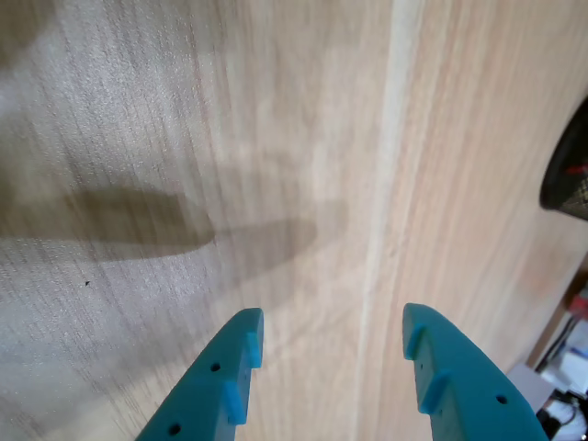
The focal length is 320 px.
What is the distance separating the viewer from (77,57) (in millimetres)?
86

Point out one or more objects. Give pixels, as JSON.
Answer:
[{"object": "pen holder", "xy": [568, 180]}]

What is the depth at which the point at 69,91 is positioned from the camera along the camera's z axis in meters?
0.088

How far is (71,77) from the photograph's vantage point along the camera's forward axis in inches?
3.43

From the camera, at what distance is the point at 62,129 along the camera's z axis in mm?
91

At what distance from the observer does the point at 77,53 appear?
0.280 feet

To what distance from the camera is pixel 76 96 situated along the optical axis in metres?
0.089
